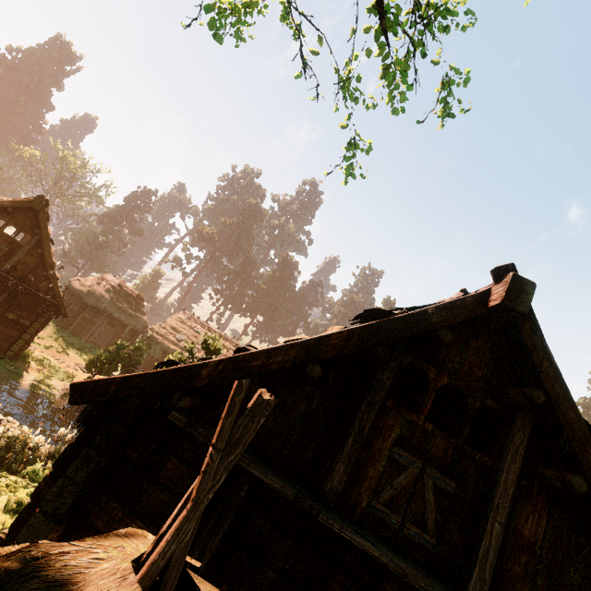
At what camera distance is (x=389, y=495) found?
4.10 m

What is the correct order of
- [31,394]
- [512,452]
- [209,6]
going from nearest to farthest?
[512,452] → [209,6] → [31,394]

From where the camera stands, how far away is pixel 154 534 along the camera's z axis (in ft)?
11.6

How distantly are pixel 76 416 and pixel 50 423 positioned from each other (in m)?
1.62

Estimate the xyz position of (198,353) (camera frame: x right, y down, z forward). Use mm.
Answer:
(-10488, 6213, 31812)

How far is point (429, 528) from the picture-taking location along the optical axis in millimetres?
3986

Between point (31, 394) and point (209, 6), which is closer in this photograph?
point (209, 6)

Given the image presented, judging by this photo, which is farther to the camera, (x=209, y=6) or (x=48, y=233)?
(x=48, y=233)

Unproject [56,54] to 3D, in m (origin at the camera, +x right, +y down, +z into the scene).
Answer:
(-51.70, -52.10, 64.00)

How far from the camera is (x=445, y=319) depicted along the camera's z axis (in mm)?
4398

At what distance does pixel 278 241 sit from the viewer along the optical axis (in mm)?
79875

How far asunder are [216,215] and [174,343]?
164 ft

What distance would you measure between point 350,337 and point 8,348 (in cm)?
2028

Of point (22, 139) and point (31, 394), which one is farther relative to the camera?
point (22, 139)

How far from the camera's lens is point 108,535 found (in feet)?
5.22

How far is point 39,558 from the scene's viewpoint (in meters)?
1.48

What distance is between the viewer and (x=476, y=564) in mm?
3740

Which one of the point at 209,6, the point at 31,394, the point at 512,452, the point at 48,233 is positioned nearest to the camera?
the point at 512,452

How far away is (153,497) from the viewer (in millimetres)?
3678

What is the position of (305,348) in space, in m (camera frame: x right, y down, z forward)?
(0.14, 0.75, 4.16)

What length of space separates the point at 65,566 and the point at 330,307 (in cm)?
7683

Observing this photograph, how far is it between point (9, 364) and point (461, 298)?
68.8 feet

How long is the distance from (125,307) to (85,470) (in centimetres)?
3027
